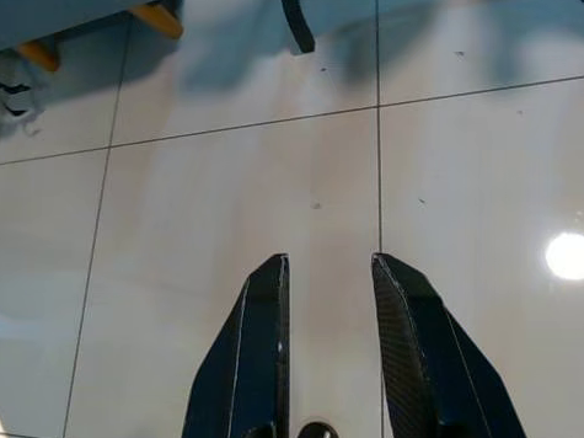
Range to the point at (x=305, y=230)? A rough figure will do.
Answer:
83cm
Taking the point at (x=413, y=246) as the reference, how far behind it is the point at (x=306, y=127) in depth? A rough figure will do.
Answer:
12cm
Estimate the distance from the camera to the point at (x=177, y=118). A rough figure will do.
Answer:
99cm
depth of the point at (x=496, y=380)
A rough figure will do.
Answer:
8cm
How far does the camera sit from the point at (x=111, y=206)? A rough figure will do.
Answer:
99cm
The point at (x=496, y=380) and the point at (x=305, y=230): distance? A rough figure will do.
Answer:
75cm
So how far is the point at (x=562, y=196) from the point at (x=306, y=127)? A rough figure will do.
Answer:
42cm
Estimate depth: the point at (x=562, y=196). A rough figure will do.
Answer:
71cm
